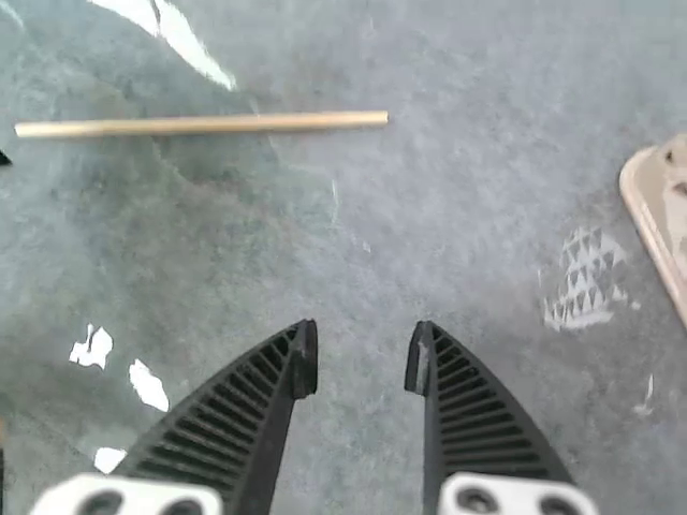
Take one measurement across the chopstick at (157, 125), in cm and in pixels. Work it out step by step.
Actual size ≈ 19.9 cm
Endpoints: (15, 130), (387, 118)
Apparent size = √((387 - 15)² + (130 - 118)²) = 372 px
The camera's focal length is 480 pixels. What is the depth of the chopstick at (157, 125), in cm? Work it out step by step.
Depth = focal length · actual size / apparent size = 480 · 19.9 / 372 = 25.7 cm
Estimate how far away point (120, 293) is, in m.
0.240
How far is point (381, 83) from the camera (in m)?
0.267
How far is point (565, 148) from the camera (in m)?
0.260
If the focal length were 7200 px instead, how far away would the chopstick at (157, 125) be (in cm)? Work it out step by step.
Depth = focal length · actual size / apparent size = 7200 · 19.9 / 372 = 385.2 cm
